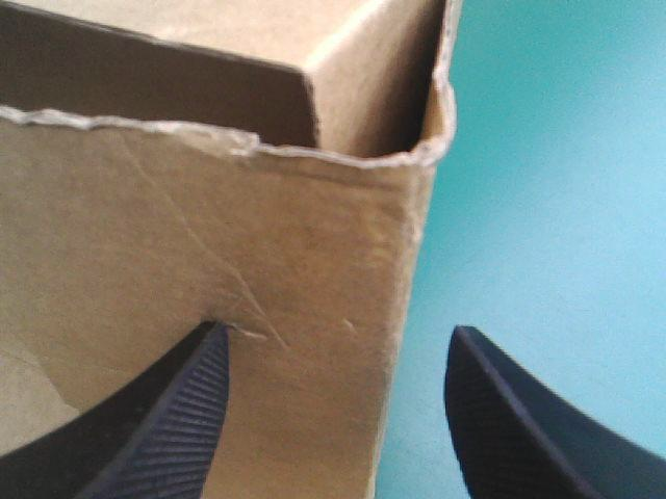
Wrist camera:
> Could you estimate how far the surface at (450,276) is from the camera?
It's roughly 28.0 centimeters from the lens.
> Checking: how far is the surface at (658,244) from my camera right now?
It's roughly 27.9 centimeters from the lens.
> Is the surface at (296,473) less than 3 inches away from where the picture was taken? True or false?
False
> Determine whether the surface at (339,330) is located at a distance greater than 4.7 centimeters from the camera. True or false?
True
